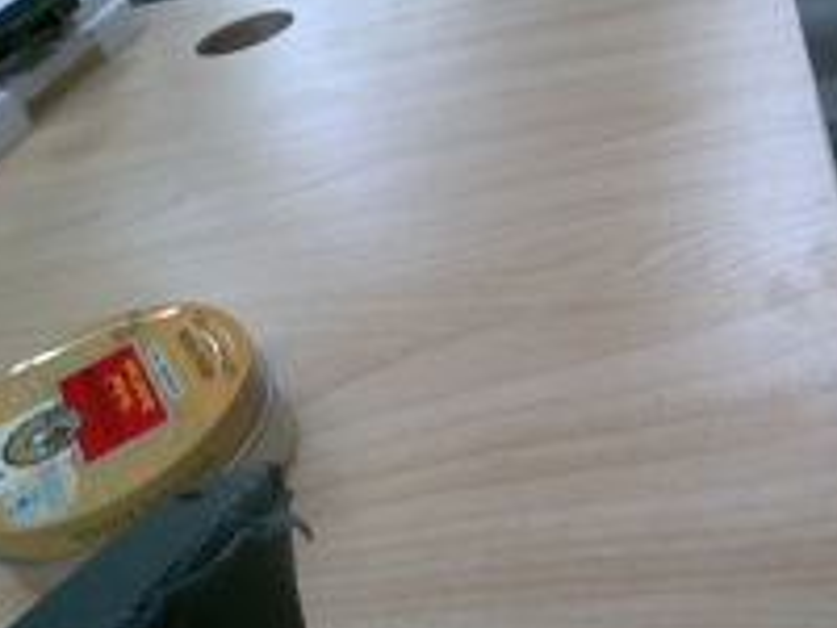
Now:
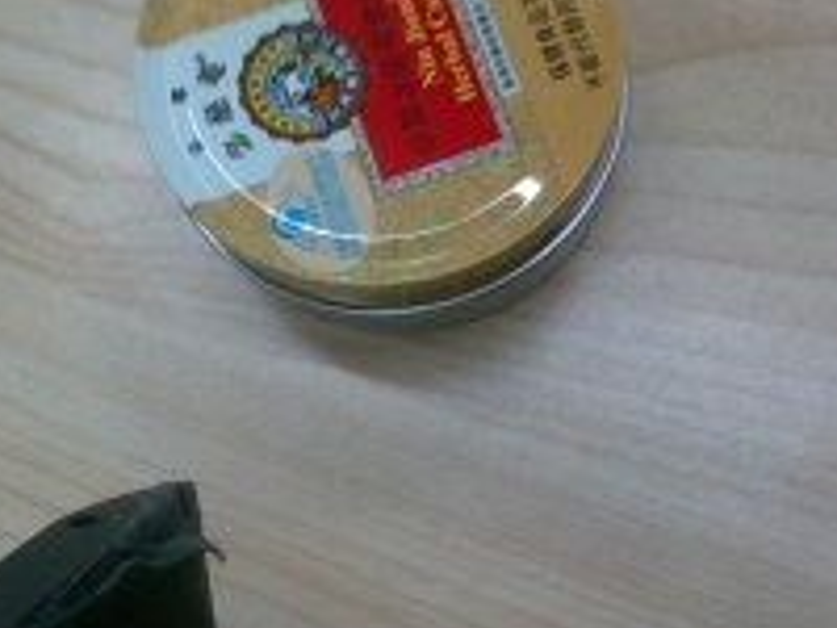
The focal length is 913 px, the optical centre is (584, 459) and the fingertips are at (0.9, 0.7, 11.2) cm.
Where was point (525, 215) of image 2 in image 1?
[179, 449]
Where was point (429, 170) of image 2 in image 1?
[119, 450]
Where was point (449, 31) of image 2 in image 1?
[142, 382]
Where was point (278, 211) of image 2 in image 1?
[13, 502]
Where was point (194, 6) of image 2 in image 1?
out of view
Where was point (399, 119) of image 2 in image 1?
[103, 431]
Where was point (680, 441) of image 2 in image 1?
[389, 591]
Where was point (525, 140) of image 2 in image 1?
[183, 414]
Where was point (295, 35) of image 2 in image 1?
[44, 415]
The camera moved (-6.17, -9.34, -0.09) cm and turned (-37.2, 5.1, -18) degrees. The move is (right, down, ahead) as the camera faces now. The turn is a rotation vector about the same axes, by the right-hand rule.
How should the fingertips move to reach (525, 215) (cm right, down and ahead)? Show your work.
Same point in image 1: (179, 449)
Lens distortion: small
Corrected for the turn = (179, 449) rotated by (37.2, -5.1, 18) degrees = (67, -482)
Shift in y = -482 - 215 = -697 px
Pixels from centre = -482 - 459 = -941 px
Depth = (focal length * move down - pixels from centre * move ahead) / shift = (913 * (-9.34) - (-941) * (-0.09)) / (-697) = (-8527.42 - 84.69) / (-697) = -8612.11 / (-697) = 12.4 cm
Right of the camera = (x - centre x) * depth / focal length = (525 - 584) * 12.4 / 913 = -0.8 cm
Down from the camera = (y - centre y) * depth / focal length = (215 - 459) * 12.4 / 913 = -3.3 cm
Offset = (right, down, depth) - fingertips = (-0.8, -3.3, 12.4) - (0.9, 0.7, 11.2) = (-1.7, -4.0, 1.2) cm
Would the fingertips close on that exact spot? no
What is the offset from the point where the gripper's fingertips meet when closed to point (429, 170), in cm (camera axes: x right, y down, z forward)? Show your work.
Same point in image 1: (119, 450)
Lens distortion: small
Corrected for the turn = (119, 450) rotated by (37.2, -5.1, 18) degrees = (-23, -518)
Shift in y = -518 - 170 = -688 px
Pixels from centre = -518 - 459 = -977 px
Depth = (focal length * move down - pixels from centre * move ahead) / shift = (913 * (-9.34) - (-977) * (-0.09)) / (-688) = (-8527.42 - 87.93) / (-688) = -8615.35 / (-688) = 12.5 cm
Right of the camera = (x - centre x) * depth / focal length = (429 - 584) * 12.5 / 913 = -2.1 cm
Down from the camera = (y - centre y) * depth / focal length = (170 - 459) * 12.5 / 913 = -4.0 cm
Offset = (right, down, depth) - fingertips = (-2.1, -4.0, 12.5) - (0.9, 0.7, 11.2) = (-3.0, -4.7, 1.3) cm
Would the fingertips close on that exact spot? no
